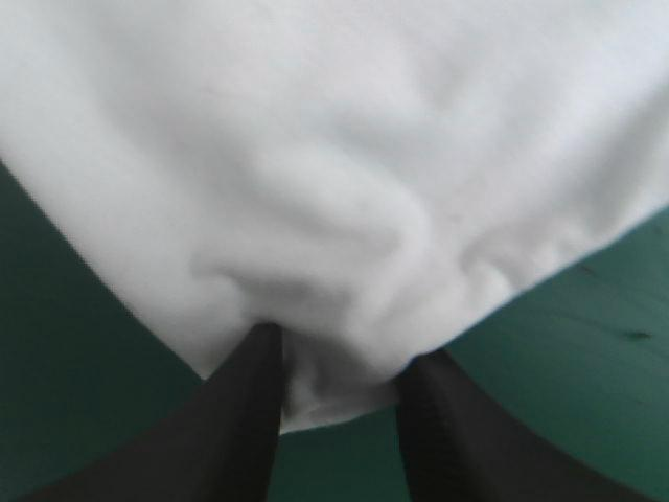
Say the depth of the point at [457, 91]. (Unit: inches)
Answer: 3.7 inches
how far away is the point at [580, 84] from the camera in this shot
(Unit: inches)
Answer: 3.5 inches
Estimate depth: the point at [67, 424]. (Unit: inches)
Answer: 5.6 inches
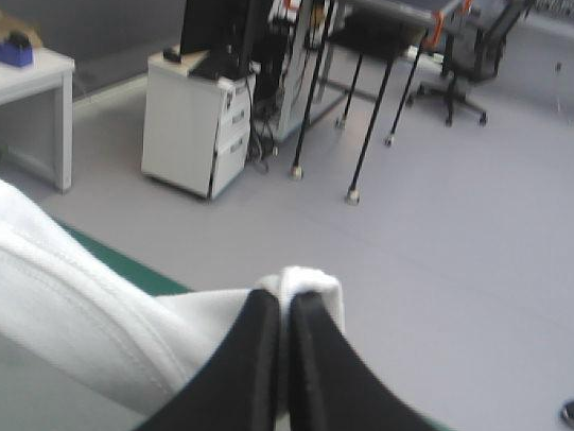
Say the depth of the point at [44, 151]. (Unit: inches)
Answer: 83.1 inches
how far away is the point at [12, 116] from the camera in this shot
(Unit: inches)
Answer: 81.6 inches
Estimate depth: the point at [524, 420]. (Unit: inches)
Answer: 66.7 inches
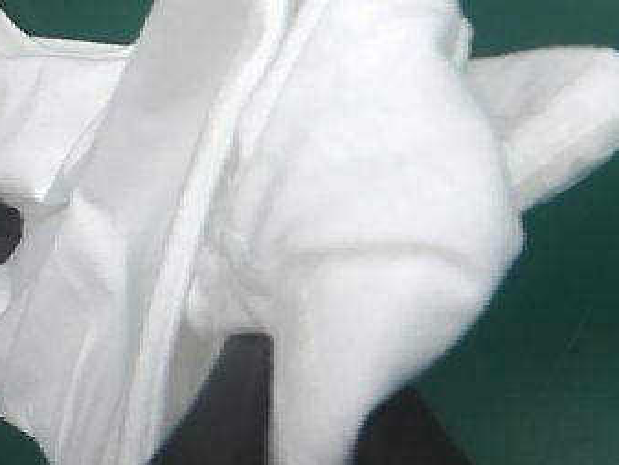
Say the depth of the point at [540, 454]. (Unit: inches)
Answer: 10.9 inches
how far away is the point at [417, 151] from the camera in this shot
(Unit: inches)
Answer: 4.4 inches
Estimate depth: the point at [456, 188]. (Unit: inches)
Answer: 4.3 inches
